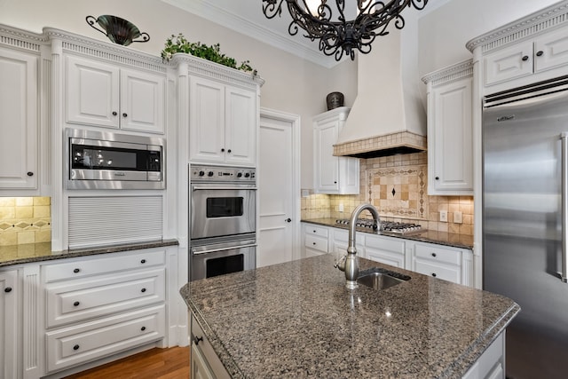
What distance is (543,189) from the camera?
1683mm

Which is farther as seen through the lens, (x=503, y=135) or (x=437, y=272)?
(x=437, y=272)

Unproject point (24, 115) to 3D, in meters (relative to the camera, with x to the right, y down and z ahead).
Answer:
(-1.93, -0.55, 1.98)

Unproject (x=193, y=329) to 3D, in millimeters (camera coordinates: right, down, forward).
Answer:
(-402, 625, 1191)

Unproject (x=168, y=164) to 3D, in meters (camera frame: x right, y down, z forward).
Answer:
(-1.06, -0.23, 2.46)

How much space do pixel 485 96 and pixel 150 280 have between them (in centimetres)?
307

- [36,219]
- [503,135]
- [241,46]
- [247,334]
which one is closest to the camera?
[247,334]

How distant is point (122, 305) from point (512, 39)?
356 cm

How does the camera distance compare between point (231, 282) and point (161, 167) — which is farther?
point (161, 167)

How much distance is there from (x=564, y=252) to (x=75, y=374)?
3.46 m

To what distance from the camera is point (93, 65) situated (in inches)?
83.4

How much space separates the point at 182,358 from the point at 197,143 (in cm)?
186

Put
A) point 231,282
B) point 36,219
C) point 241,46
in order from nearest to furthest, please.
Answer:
point 231,282 < point 36,219 < point 241,46

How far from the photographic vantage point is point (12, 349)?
181cm

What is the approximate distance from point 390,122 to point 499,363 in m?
2.23

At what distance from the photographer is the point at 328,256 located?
6.02 ft

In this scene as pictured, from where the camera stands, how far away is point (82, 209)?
82.7 inches

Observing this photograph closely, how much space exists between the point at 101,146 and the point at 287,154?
87.7 inches

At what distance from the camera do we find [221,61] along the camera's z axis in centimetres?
259

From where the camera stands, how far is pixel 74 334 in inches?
78.6

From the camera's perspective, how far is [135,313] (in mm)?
2232

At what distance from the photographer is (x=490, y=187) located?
1.93 m

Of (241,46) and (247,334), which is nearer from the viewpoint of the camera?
(247,334)
